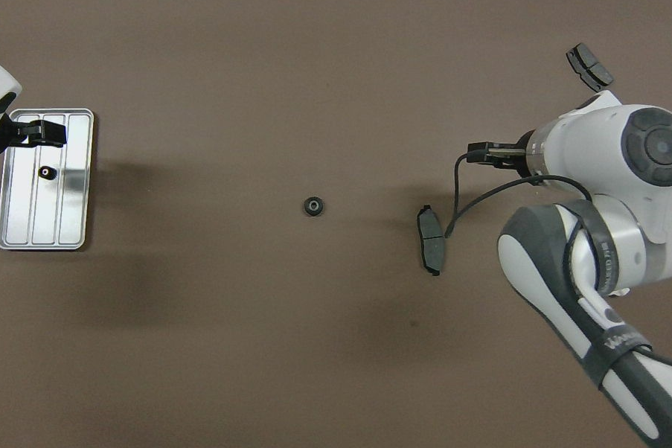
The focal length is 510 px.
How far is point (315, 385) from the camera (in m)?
0.835
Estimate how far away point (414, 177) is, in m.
0.883
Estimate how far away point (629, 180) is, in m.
0.460
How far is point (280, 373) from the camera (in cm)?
83.8
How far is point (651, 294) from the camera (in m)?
0.857
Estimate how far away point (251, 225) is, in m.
0.866
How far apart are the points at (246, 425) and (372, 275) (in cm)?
31.5
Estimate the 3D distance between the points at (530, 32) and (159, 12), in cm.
67.3
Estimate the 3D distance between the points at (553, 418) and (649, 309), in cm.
24.5
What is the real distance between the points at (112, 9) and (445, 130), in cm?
63.7
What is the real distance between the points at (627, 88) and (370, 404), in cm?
70.4
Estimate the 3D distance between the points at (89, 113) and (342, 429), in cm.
68.1
